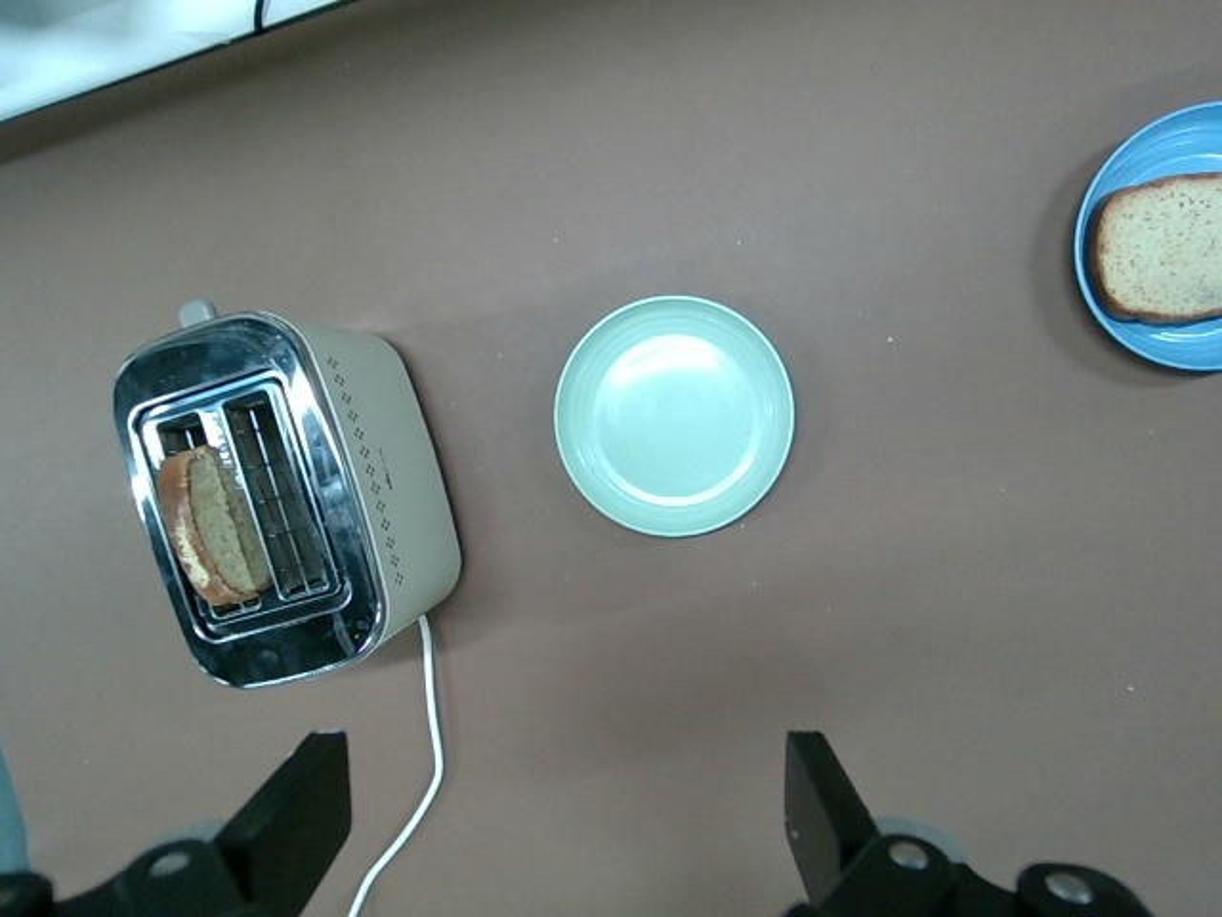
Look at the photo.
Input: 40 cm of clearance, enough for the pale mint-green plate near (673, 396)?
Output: Yep.
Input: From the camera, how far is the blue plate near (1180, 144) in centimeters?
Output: Approximately 57 cm.
